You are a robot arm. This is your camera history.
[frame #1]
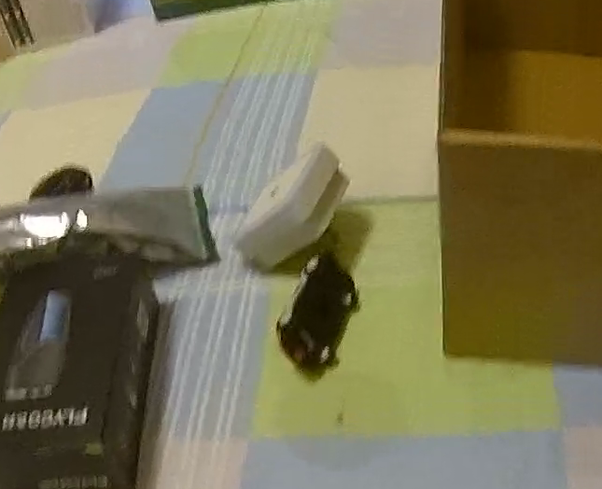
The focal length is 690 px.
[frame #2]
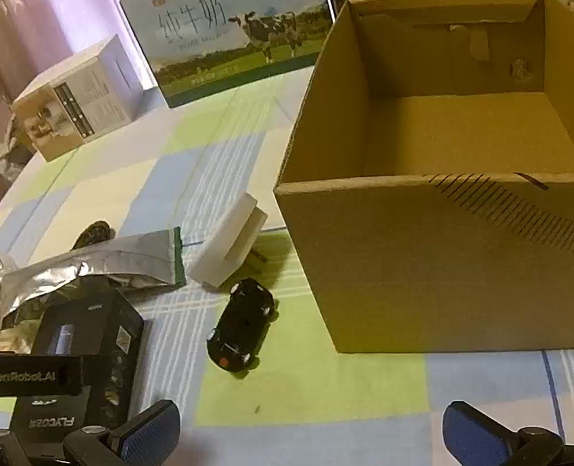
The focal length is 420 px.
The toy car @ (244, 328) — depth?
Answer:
Roughly 27.6 cm.
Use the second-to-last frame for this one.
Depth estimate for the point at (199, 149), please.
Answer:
Estimated at 51.0 cm.
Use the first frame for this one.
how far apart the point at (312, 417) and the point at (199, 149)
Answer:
Best guess: 25.4 cm.
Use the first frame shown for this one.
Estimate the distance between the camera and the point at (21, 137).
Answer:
The point at (21, 137) sits about 57.8 cm away.
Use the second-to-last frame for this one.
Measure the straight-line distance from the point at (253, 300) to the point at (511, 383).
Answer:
Around 14.9 cm.
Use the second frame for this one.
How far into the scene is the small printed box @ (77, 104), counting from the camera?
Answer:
61.3 cm or so.
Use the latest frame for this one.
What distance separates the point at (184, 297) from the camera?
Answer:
Depth: 33.8 cm.
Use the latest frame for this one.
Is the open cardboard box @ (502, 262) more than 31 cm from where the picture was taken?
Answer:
No.
